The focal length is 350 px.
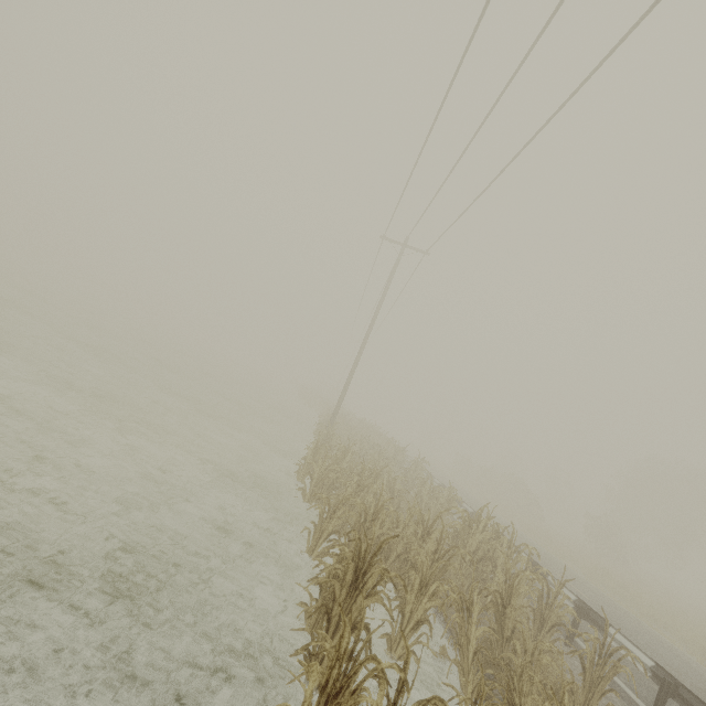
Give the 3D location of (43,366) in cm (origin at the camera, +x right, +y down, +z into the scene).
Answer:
(-950, 42, 1084)

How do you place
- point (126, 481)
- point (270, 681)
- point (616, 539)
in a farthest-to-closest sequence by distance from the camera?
point (616, 539) → point (126, 481) → point (270, 681)

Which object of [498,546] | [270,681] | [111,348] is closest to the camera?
[270,681]

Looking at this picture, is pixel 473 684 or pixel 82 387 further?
pixel 82 387

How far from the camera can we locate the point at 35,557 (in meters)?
4.17

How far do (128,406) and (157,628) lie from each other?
28.1 feet

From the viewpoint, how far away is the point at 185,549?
18.3ft

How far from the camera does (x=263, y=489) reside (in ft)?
31.5

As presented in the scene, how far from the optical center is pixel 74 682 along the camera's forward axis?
3115 millimetres

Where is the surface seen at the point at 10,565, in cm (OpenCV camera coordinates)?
(-381, 236, 393)

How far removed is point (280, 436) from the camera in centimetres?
1742

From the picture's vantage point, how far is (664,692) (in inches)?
234

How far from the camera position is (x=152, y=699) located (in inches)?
129

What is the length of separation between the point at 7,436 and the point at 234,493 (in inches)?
173

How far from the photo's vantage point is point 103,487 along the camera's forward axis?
20.3 feet

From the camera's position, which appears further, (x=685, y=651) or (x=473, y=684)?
(x=685, y=651)

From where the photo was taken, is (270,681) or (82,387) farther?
(82,387)

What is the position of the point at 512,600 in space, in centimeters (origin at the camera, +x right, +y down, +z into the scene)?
(258, 400, 570)
